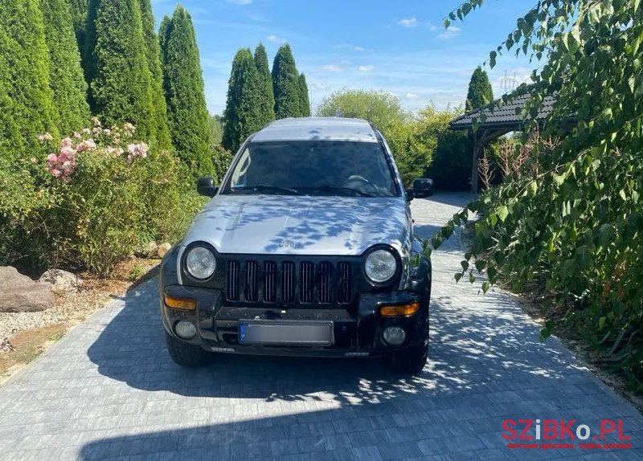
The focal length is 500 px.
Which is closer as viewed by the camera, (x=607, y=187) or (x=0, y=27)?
(x=607, y=187)

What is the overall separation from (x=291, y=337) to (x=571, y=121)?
2244 millimetres

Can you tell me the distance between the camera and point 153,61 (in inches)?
468

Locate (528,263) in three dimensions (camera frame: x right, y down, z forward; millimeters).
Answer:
(917, 144, 2225)

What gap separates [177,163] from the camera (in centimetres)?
886

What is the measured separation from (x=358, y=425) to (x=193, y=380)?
4.68ft

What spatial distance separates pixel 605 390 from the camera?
379 cm

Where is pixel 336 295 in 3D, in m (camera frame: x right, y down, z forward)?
(0.10, 0.45, 3.46)

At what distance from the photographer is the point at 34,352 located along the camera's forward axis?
14.9 feet

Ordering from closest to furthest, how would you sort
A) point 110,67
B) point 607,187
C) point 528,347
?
point 607,187 → point 528,347 → point 110,67

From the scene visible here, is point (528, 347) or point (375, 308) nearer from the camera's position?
point (375, 308)

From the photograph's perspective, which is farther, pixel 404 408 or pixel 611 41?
pixel 404 408

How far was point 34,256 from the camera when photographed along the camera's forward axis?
6.59m

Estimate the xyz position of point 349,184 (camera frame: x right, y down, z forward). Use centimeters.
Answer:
(26, -43, 467)

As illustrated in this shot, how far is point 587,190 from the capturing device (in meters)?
2.35

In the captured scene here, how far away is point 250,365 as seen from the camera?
14.0 ft

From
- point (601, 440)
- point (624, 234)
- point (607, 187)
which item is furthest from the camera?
point (601, 440)

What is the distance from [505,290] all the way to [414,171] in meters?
11.9

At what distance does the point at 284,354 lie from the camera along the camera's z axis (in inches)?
138

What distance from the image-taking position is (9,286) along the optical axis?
545 centimetres

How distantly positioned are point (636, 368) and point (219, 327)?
324 centimetres

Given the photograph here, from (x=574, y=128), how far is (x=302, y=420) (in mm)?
2446

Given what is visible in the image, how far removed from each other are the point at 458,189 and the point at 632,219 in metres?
18.8
